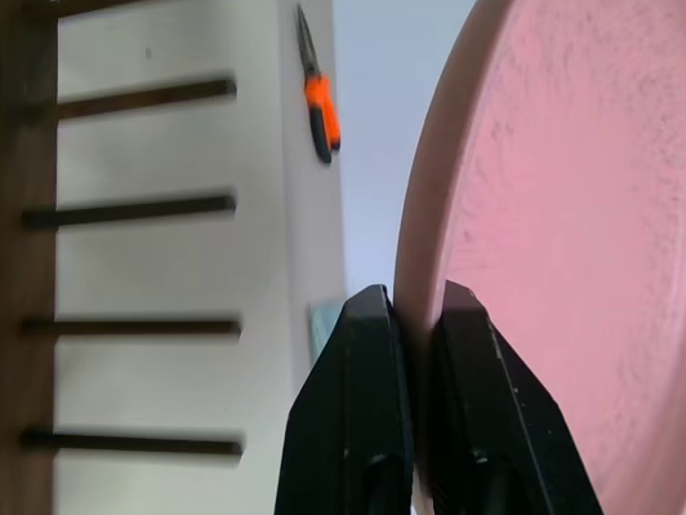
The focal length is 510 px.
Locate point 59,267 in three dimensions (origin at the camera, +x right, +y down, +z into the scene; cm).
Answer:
(-11.4, 0.4, 20.4)

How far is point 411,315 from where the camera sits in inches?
3.12

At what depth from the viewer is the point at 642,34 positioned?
0.16 meters

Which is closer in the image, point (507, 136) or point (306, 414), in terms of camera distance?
point (306, 414)

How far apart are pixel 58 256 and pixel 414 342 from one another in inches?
7.01

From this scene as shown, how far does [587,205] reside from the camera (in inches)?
6.01

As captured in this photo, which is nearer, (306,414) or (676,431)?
(306,414)

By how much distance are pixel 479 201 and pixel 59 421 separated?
0.18 metres

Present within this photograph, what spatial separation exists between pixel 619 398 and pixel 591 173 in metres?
0.09

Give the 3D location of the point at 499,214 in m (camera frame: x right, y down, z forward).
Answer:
(0.038, -0.010, 0.122)

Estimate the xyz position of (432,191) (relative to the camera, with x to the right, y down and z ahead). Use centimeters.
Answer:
(1.4, -1.0, 7.8)

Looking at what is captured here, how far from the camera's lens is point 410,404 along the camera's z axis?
7.8 cm

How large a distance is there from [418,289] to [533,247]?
68 mm

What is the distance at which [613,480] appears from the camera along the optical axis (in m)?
0.17

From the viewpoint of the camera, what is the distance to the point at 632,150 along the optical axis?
6.66 inches

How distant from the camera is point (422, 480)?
76mm

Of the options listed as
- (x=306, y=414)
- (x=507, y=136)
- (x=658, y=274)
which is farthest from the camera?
(x=658, y=274)

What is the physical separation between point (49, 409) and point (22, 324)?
3.3 centimetres

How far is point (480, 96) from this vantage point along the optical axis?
0.08m

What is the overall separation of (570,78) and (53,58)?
180 mm

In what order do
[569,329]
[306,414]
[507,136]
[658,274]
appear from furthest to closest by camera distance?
[658,274], [569,329], [507,136], [306,414]

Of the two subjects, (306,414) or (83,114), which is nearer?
(306,414)

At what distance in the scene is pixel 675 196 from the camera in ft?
0.64
